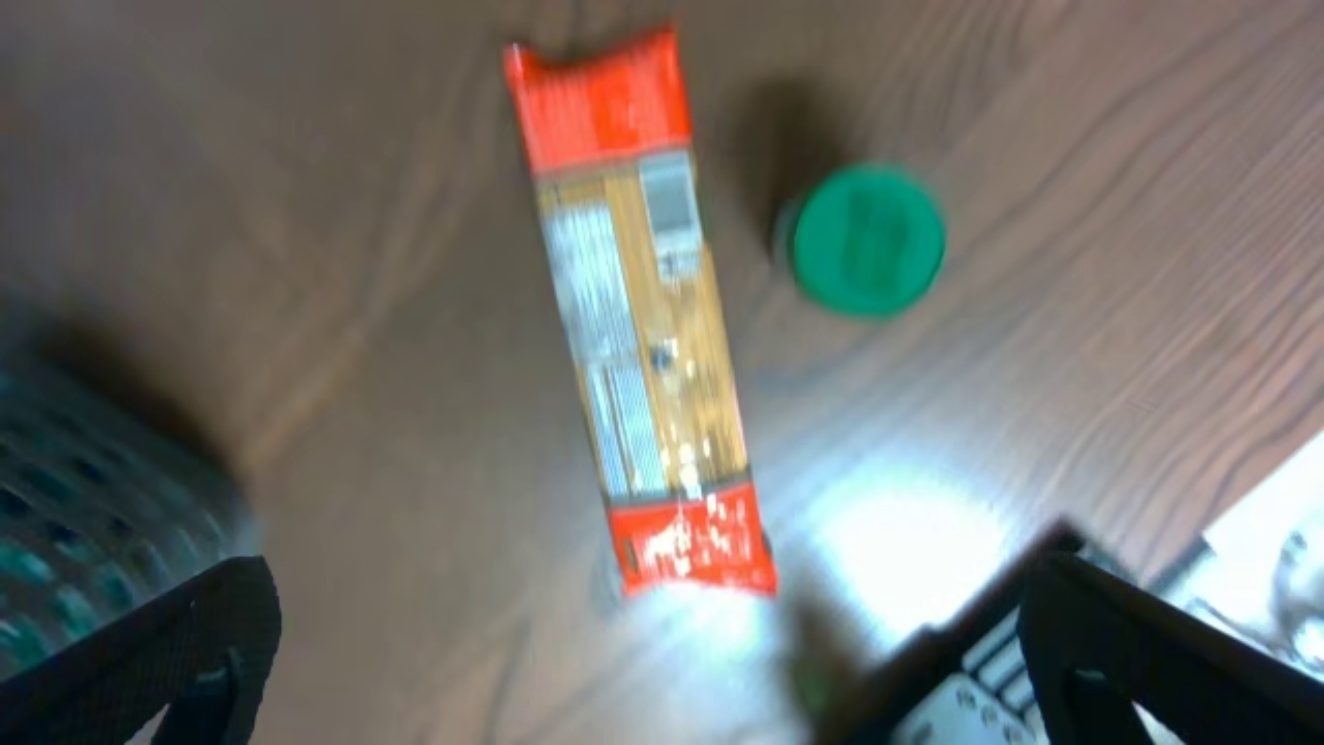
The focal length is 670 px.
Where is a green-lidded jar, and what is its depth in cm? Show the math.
Location: (857, 234)
Opposite edges: (801, 289), (931, 197)
Size in pixels = sqrt((931 - 801)^2 + (289 - 197)^2) = 159 px
Actual size: about 6.7 cm
Depth = focal length * actual size / size in pixels = 670 * 6.7 / 159 = 28.2 cm
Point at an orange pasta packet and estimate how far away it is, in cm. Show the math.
Location: (605, 112)
Opposite edges: (592, 61), (688, 580)
Size in pixels = sqrt((688 - 592)^2 + (580 - 61)^2) = 528 px
Actual size: about 28.0 cm
Depth = focal length * actual size / size in pixels = 670 * 28.0 / 528 = 35.5 cm
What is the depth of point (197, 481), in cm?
38.9
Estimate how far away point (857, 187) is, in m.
0.28
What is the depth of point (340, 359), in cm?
39.6
